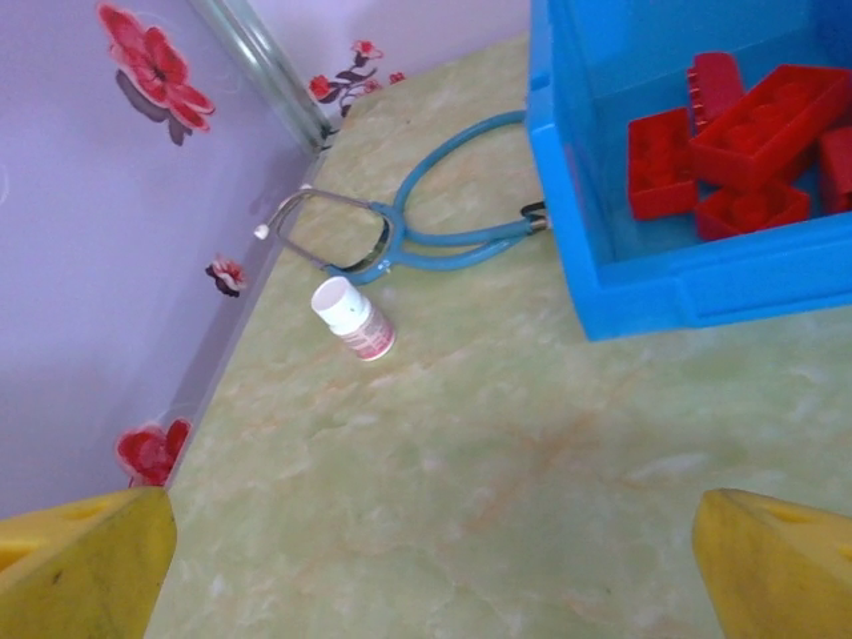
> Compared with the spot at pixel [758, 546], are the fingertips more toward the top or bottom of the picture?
top
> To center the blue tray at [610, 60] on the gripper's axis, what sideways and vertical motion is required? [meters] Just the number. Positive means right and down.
[+0.115, -0.054]
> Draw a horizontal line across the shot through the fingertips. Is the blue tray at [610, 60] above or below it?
above
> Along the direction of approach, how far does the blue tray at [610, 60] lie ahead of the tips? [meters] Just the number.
0.319
